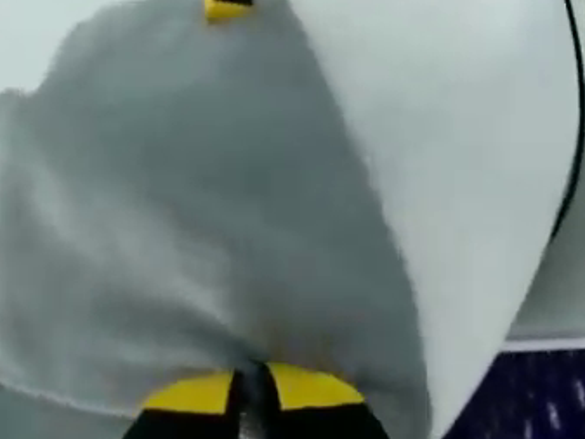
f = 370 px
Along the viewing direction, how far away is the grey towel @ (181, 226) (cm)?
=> 14.2 cm
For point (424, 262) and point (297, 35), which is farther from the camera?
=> Point (297, 35)
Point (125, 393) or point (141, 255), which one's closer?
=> Point (125, 393)
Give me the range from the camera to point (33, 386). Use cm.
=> 10.8 cm
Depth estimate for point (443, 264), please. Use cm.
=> 15.8 cm
